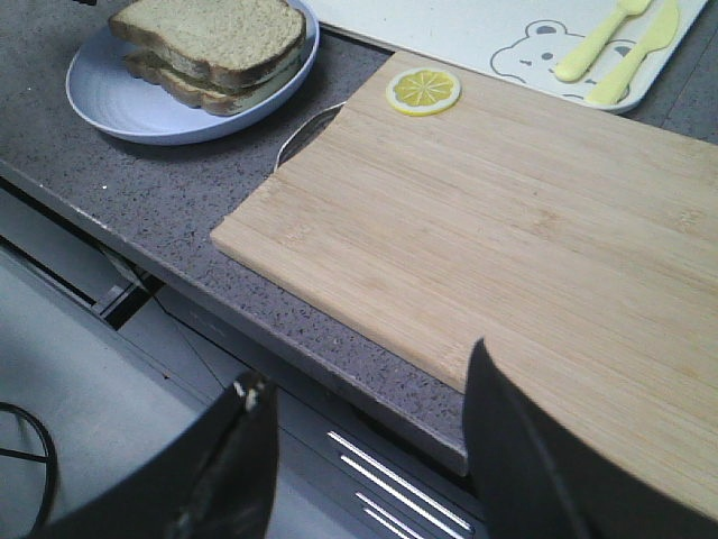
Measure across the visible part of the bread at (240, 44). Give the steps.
True size ≈ 13.8 cm
Edge pixels: (138, 44), (302, 44)
Size in pixels = 302 − 138 = 164 px
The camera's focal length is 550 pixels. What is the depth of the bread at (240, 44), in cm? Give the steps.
Distance = focal length × true size ÷ size in pixels = 550 × 13.8 ÷ 164 = 46.3 cm
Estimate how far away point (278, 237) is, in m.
0.369
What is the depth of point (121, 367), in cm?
132.6
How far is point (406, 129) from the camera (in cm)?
41.8
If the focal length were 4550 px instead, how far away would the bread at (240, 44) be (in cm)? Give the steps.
Distance = focal length × true size ÷ size in pixels = 4550 × 13.8 ÷ 164 = 382.9 cm
